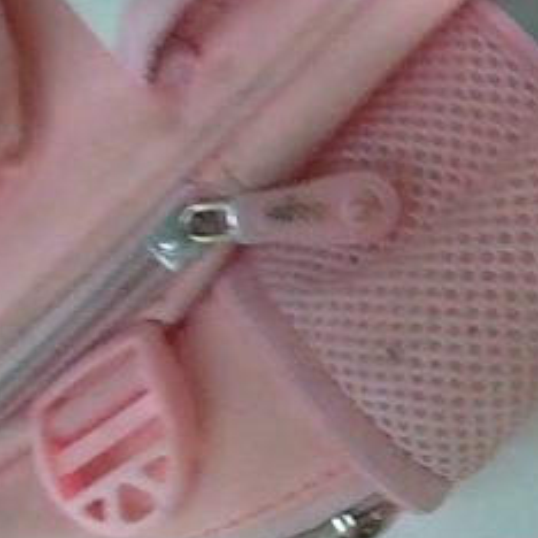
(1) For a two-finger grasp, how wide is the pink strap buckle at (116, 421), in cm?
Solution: 3.4 cm
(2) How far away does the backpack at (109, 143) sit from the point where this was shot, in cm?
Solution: 18.6 cm
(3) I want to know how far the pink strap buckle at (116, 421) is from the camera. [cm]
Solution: 17.8 cm
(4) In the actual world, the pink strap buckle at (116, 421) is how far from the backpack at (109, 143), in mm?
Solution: 56 mm
